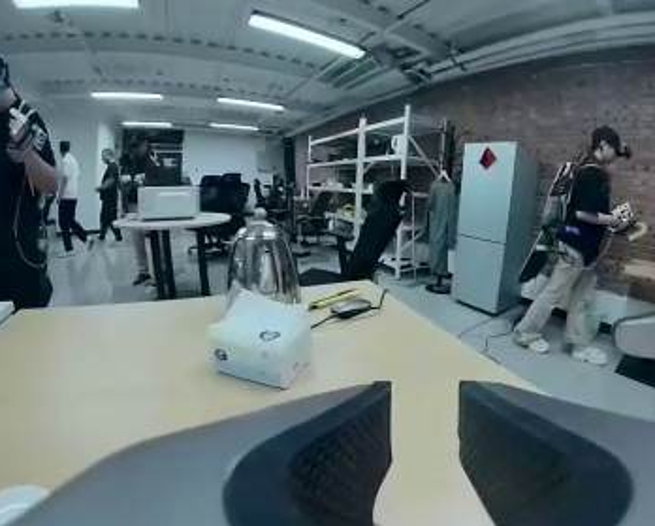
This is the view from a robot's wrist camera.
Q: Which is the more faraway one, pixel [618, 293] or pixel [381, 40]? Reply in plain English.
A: Comparing pixel [381, 40] and pixel [618, 293], the more distant object is pixel [381, 40].
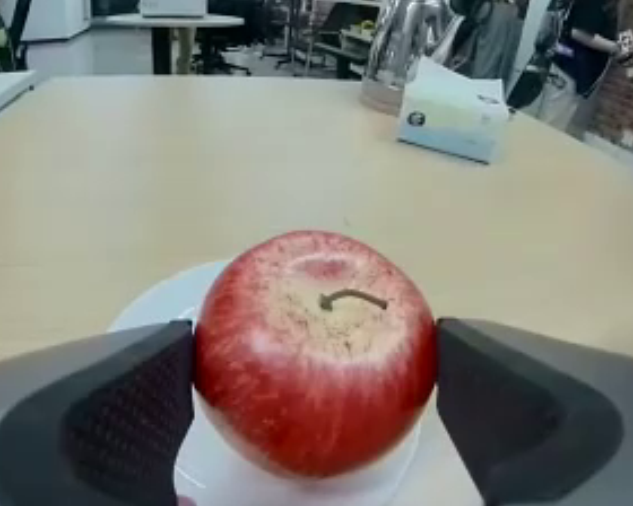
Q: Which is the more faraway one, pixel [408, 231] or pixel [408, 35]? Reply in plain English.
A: Comparing pixel [408, 35] and pixel [408, 231], the more distant object is pixel [408, 35].
